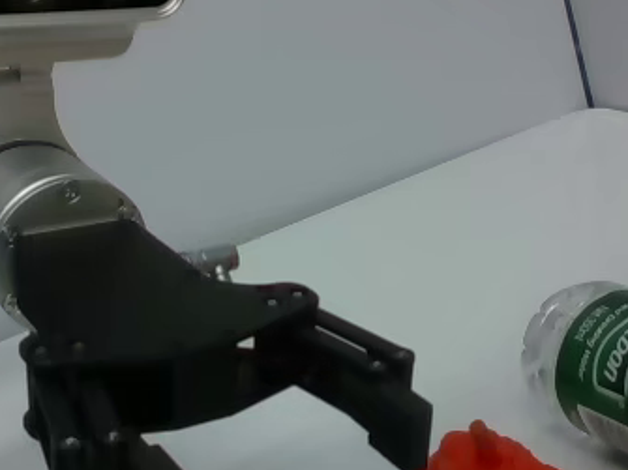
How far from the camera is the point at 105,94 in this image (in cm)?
80.4

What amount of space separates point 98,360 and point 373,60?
0.603 meters

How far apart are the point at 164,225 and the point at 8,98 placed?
470 millimetres

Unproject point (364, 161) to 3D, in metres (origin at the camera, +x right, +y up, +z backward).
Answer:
(0.039, 0.056, -0.871)

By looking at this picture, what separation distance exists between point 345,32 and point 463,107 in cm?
11.3

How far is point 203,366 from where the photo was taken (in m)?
0.289

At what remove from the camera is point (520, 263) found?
660mm

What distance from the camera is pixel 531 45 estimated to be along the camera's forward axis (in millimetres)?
886

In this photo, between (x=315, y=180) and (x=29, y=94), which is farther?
(x=315, y=180)

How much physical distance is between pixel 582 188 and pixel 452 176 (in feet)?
0.428

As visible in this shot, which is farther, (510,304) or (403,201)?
(403,201)

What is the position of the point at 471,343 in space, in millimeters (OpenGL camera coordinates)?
(80, -55, -578)

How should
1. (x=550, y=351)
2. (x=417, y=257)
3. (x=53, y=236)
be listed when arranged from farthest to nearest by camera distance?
(x=417, y=257) > (x=550, y=351) > (x=53, y=236)

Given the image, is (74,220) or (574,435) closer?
(74,220)

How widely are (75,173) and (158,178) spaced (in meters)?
0.475

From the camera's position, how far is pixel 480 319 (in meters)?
0.604

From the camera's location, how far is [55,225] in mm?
340

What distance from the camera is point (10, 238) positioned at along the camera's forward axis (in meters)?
0.333

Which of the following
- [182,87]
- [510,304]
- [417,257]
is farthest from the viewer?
[182,87]

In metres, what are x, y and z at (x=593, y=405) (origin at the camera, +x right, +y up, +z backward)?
(0.104, -0.064, -0.428)

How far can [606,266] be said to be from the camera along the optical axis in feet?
2.031

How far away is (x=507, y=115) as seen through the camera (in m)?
0.894

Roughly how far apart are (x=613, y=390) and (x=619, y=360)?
1.1cm
